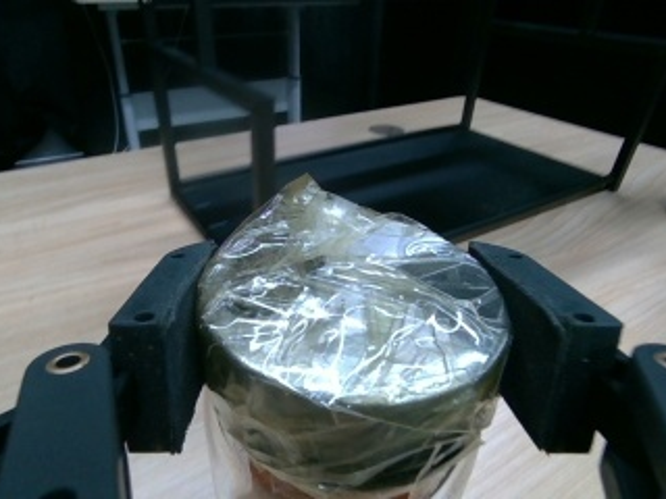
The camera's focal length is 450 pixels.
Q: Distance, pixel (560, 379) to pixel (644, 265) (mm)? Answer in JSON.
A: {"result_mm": 319}
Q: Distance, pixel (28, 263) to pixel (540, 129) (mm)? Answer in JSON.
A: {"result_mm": 570}
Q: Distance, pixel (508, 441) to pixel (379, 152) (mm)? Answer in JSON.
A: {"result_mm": 324}
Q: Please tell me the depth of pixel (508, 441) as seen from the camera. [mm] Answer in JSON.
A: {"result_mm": 208}
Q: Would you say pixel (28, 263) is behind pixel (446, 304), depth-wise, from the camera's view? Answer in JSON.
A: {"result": true}
